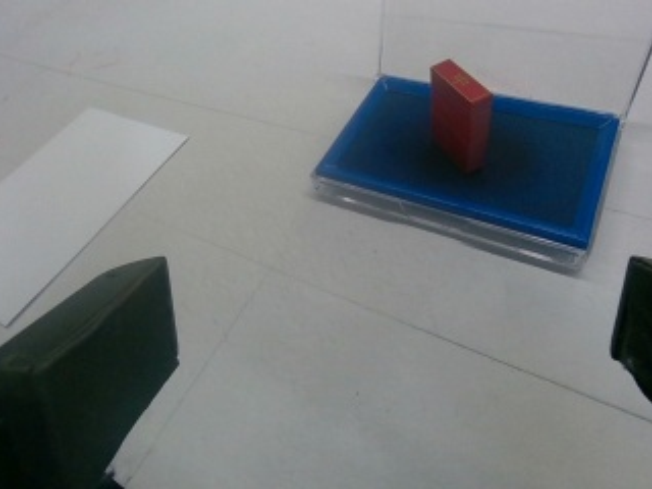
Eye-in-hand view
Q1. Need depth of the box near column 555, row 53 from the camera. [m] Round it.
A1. It's roughly 0.28 metres from the lens.

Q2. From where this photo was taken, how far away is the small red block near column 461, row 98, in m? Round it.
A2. About 0.19 metres.

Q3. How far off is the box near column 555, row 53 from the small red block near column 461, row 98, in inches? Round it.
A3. Just about 5 inches.

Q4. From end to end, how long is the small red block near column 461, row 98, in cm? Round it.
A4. close to 5 centimetres

